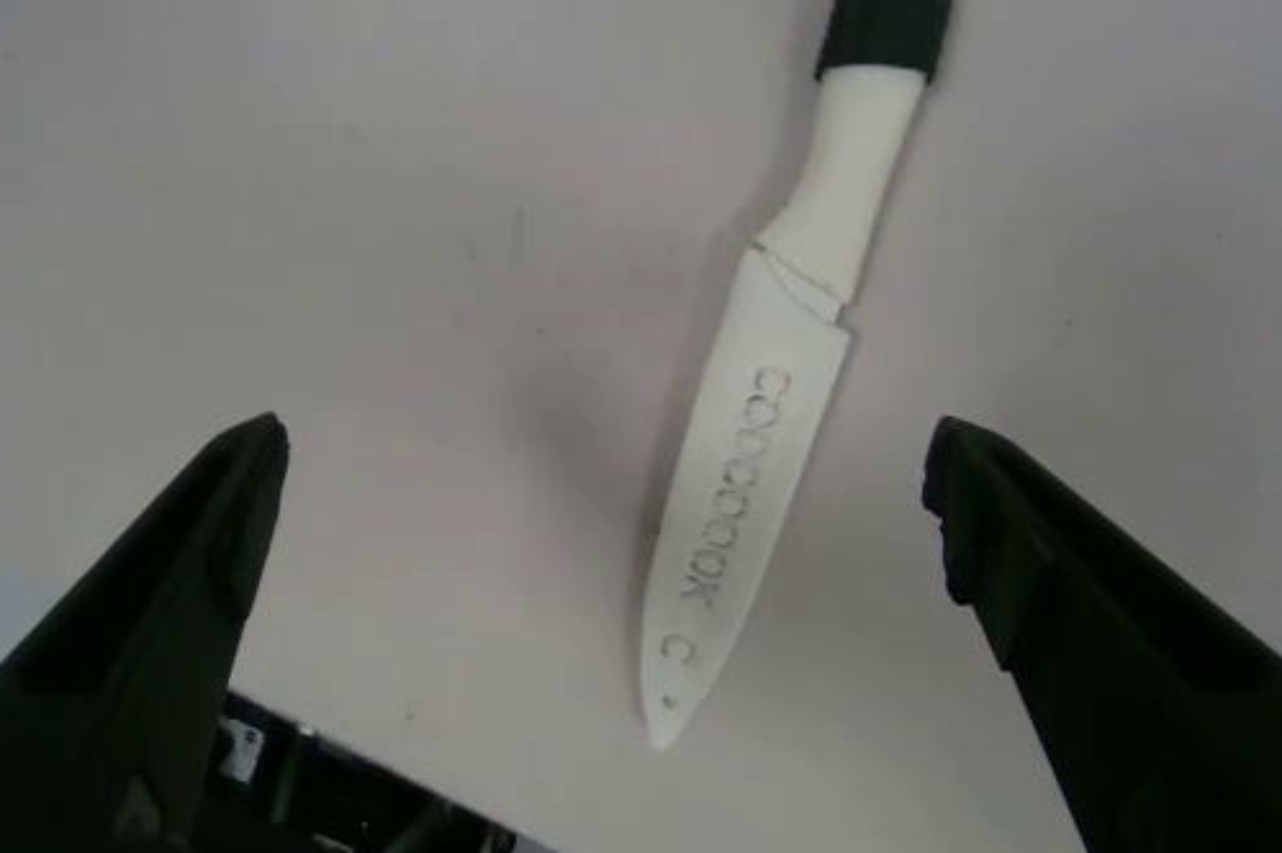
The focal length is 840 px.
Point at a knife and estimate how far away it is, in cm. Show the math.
Position in the image: (782, 342)
Endpoints: (715, 345), (833, 384)
Size in pixels = √((833 - 715)² + (384 - 345)²) = 124 px
Physical size ≈ 2.6 cm
Distance from the camera = focal length · physical size / size in pixels = 840 · 2.6 / 124 = 17.6 cm
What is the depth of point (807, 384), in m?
0.178
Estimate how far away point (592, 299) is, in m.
0.184
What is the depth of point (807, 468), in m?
0.185
